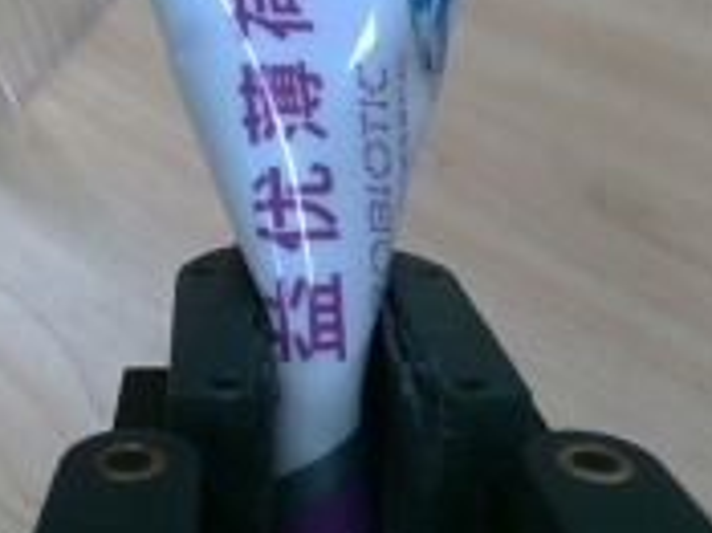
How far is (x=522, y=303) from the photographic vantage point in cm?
21.4

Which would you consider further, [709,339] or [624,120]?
[624,120]

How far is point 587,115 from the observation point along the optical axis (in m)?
0.235

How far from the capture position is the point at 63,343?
201 millimetres

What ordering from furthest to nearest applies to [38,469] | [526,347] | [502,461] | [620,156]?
[620,156]
[526,347]
[38,469]
[502,461]

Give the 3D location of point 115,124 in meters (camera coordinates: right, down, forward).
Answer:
(-0.063, -0.037, 0.224)

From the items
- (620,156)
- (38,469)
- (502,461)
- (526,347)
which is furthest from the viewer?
(620,156)

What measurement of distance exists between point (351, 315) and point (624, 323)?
0.140 meters

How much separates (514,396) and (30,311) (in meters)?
0.154

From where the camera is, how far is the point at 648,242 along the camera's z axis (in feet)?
0.731

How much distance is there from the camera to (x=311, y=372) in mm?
89

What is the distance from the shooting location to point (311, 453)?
0.300ft

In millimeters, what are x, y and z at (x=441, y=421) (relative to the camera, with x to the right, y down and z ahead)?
(7, 14, 79)

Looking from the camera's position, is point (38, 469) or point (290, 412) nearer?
point (290, 412)

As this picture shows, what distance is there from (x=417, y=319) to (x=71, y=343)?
132 millimetres

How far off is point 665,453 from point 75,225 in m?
0.146

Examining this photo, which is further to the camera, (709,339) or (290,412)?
(709,339)

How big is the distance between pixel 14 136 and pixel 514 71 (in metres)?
0.132

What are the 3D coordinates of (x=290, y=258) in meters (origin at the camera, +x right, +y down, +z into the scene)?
(-0.007, -0.001, 0.086)

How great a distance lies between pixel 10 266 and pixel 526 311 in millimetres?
124

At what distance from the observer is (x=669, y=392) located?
20.9 centimetres

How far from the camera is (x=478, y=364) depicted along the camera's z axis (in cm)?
8.4

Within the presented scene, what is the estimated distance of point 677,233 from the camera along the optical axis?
22.4 cm
